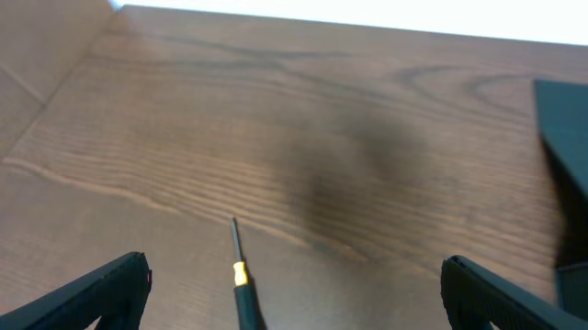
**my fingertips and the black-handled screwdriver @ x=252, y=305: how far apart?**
220 millimetres

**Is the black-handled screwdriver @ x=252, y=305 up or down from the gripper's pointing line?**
down

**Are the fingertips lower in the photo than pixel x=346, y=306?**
no

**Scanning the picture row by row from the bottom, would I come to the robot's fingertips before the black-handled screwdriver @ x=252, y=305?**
no

